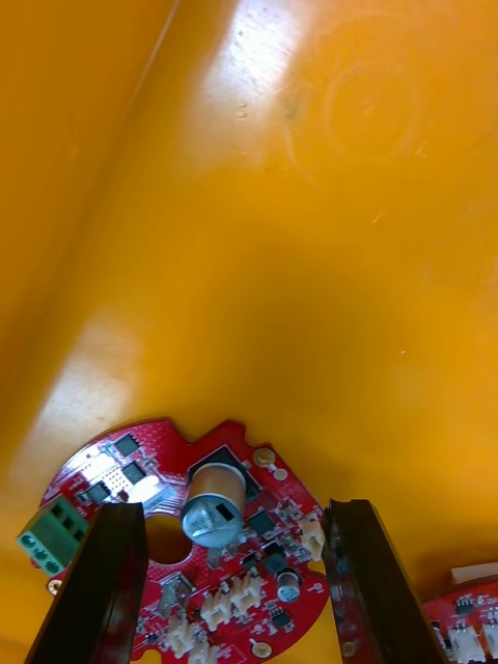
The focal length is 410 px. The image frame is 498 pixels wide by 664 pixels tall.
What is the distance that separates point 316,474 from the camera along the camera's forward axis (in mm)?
125

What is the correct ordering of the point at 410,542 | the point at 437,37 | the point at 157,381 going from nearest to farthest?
the point at 437,37 < the point at 157,381 < the point at 410,542

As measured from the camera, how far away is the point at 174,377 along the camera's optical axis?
0.114m

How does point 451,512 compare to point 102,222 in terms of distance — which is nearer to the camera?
point 102,222

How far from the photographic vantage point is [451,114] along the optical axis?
92 millimetres

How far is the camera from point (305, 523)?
11.6 centimetres

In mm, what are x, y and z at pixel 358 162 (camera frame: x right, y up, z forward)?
(28, 38, 96)

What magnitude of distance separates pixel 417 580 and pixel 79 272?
15.2 cm

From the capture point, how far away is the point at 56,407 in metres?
0.117

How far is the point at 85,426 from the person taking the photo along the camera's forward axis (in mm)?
119

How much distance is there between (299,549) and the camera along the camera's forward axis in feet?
0.392

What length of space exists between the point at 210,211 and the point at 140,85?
0.031m

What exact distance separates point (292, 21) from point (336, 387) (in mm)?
89

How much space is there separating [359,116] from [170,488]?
0.111 metres

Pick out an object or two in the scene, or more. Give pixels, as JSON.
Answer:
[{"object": "round red circuit board", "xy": [197, 550]}]

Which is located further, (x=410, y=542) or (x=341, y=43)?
(x=410, y=542)

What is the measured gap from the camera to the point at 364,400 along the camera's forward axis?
11.7 cm

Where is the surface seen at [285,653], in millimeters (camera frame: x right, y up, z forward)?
(18, -126, 154)
